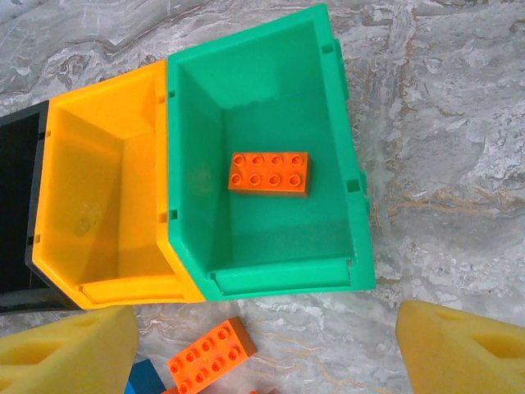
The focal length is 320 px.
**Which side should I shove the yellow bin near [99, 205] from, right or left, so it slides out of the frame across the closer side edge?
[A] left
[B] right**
[B] right

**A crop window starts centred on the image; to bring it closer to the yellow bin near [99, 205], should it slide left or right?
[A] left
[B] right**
[A] left

